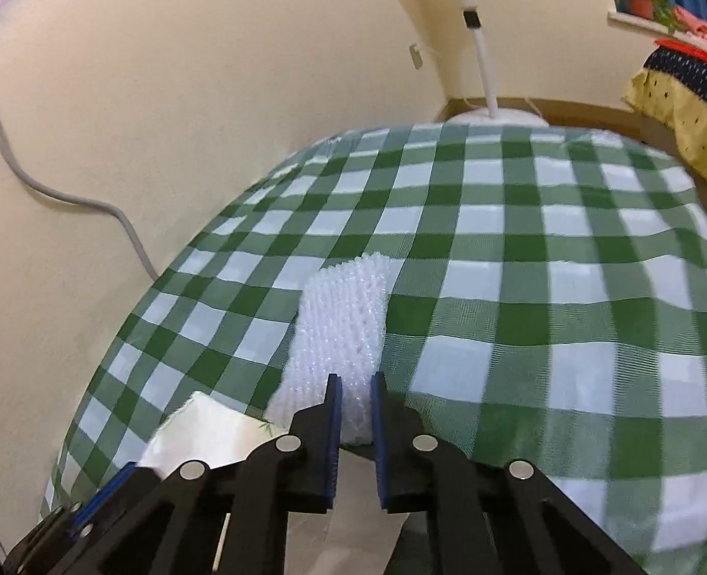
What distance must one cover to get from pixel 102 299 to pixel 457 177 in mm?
342

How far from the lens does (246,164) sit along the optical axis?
1.224ft

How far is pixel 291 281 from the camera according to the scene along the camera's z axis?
0.715ft

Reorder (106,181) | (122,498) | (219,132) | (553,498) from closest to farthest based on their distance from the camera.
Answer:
(553,498)
(122,498)
(106,181)
(219,132)

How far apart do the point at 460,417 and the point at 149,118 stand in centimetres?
37.1

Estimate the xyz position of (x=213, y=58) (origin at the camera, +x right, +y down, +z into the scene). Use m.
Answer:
(-0.175, -0.293, 0.287)

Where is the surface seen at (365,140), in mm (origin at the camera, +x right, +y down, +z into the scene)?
(13, -166, 324)

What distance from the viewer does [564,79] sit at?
792 millimetres

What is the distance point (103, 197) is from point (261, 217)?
16.7 centimetres

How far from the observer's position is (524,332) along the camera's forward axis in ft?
0.417

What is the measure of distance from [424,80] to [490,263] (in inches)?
40.21

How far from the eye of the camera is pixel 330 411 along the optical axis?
94 mm

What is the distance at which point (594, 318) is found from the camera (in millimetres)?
113

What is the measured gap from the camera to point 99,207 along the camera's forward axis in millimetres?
218

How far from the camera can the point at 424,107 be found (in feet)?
2.958

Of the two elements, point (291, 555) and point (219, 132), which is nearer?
point (291, 555)

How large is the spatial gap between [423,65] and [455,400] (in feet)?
3.746

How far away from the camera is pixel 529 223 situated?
0.176 metres

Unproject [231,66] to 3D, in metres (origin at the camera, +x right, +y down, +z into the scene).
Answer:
(-0.159, -0.295, 0.314)

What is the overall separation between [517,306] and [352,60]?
0.639m

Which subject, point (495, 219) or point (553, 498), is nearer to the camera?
point (553, 498)

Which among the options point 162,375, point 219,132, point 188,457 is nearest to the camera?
point 188,457

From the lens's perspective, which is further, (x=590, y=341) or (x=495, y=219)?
(x=495, y=219)
